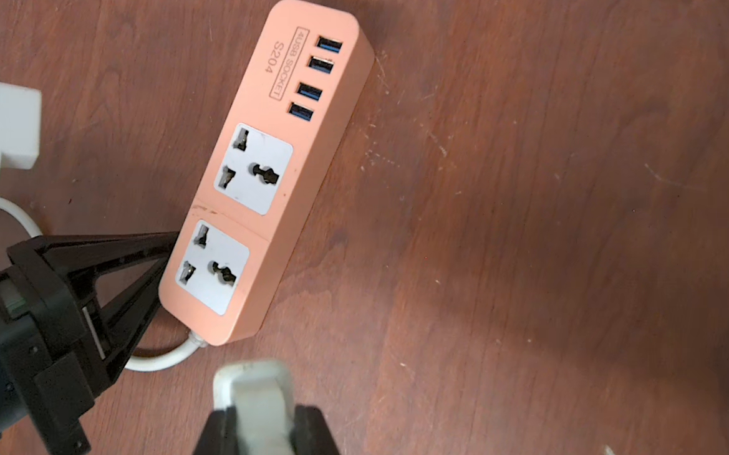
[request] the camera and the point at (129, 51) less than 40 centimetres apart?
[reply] Yes
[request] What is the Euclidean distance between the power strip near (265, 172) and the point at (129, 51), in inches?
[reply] 6.1 inches
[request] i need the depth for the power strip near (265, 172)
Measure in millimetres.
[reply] 196 millimetres
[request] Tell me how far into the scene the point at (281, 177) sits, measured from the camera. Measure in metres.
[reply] 0.192 metres
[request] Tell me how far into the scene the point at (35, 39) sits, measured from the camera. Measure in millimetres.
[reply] 281 millimetres
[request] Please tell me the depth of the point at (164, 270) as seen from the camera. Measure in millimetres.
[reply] 212 millimetres
